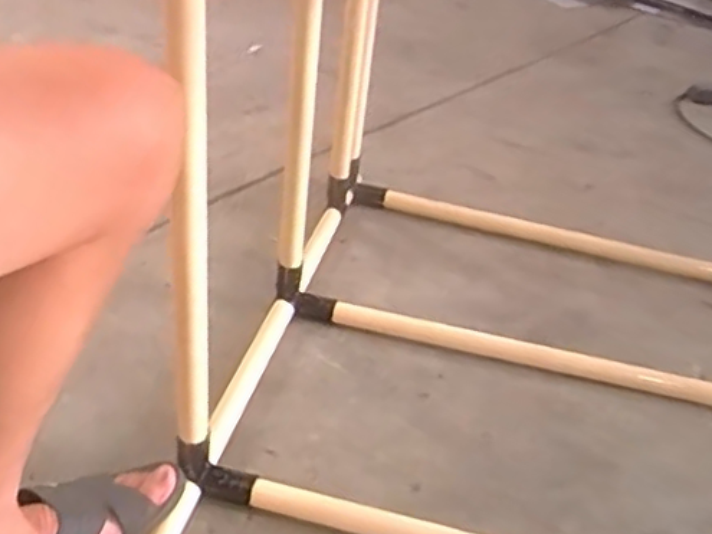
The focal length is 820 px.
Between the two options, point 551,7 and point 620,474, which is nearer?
point 620,474

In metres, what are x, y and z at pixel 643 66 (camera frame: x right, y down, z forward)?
(0.675, -0.469, 1.897)

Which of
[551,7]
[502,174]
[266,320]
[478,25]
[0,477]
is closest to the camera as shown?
[0,477]

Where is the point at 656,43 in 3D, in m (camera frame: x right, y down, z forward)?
(0.771, -0.572, 2.072)

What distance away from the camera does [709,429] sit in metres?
0.947

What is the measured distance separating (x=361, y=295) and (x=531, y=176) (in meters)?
0.482

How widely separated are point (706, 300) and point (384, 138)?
2.028 ft

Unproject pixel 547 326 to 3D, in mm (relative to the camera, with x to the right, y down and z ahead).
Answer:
(252, 77, 1071)

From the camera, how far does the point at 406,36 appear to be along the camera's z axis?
1974 mm

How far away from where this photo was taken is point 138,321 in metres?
1.034

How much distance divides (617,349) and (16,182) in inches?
31.30

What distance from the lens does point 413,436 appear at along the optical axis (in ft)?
2.948

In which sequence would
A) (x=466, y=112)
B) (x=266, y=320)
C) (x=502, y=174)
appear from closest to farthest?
(x=266, y=320)
(x=502, y=174)
(x=466, y=112)

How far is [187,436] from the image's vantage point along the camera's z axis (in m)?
0.769

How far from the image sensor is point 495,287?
1.151 meters

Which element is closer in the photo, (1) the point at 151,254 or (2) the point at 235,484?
(2) the point at 235,484

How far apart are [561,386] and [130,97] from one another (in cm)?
68.4

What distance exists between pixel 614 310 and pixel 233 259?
527mm

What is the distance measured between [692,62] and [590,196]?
31.03 inches

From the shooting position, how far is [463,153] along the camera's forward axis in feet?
4.810

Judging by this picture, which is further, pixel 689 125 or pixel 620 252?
pixel 689 125

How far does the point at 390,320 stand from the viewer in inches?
40.73

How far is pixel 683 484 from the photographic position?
2.857 feet
